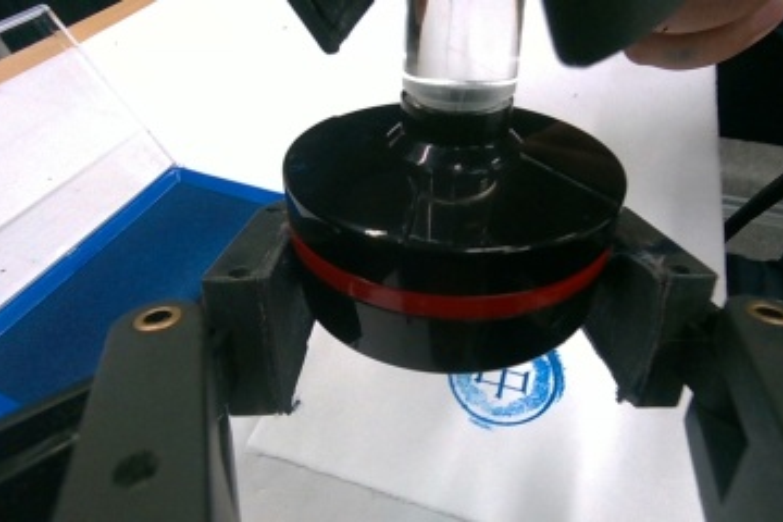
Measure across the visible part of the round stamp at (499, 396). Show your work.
Real span ≈ 3.8 cm
Edges: (461, 405), (563, 381)
Span in the image = sqrt((563 - 461)^2 + (405 - 381)^2) = 105 px
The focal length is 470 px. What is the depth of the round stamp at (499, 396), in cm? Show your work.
Depth = focal length * real span / span in the image = 470 * 3.8 / 105 = 17.0 cm
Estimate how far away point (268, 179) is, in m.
0.261
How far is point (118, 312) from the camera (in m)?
0.186
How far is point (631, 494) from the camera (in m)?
0.145
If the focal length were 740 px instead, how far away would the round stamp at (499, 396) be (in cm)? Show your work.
Depth = focal length * real span / span in the image = 740 * 3.8 / 105 = 26.8 cm
